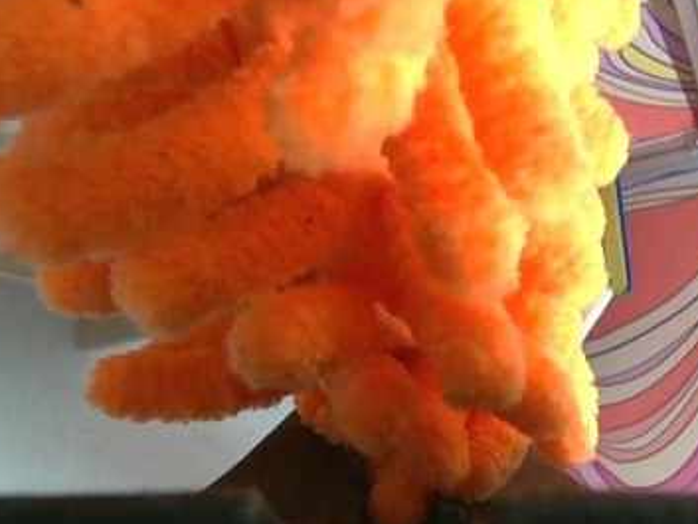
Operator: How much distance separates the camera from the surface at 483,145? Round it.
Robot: about 0.08 meters
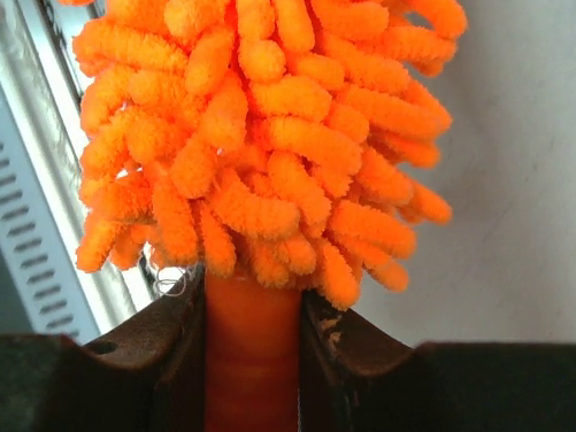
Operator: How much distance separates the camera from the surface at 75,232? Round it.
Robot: about 0.29 meters
